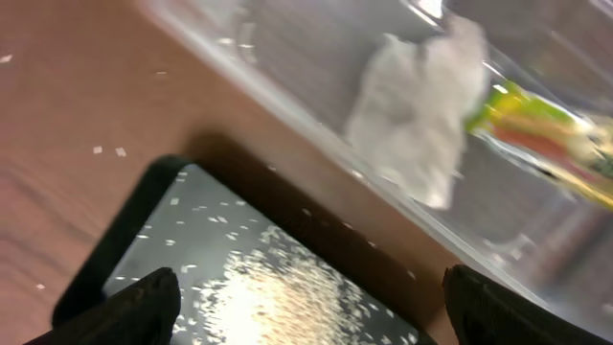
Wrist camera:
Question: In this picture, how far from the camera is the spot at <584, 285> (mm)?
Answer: 254 mm

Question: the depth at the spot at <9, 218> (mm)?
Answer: 287 mm

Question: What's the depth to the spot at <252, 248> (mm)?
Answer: 270 mm

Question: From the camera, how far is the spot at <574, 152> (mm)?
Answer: 234 mm

